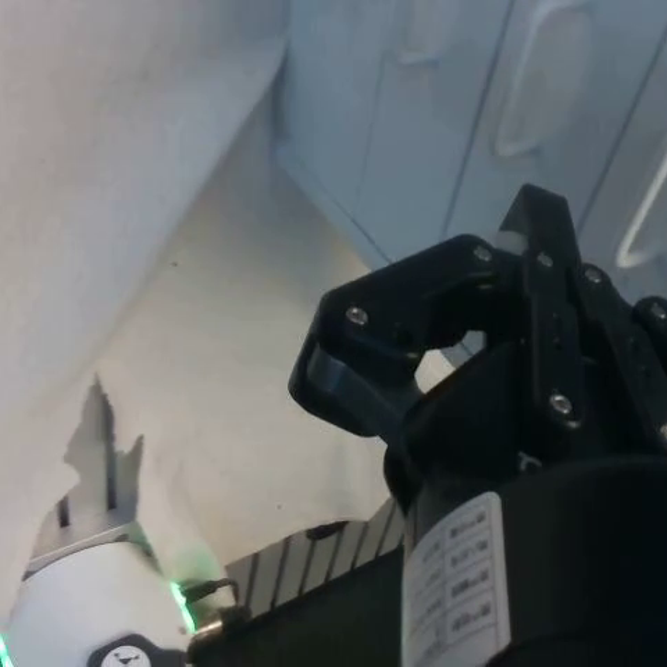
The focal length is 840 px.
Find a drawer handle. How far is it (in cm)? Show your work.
Position in the image: (548, 82)
Endpoints: (515, 69), (581, 90)
Apparent span = sqrt((581 - 515)^2 + (90 - 69)^2) = 69 px
Actual span: about 2.8 cm
Distance from the camera = focal length * actual span / apparent span = 840 * 2.8 / 69 = 34.1 cm
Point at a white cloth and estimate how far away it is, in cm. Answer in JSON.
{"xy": [111, 104], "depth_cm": 47.6}
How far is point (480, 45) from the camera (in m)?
0.376
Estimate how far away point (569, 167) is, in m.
0.353
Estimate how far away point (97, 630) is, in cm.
68.8
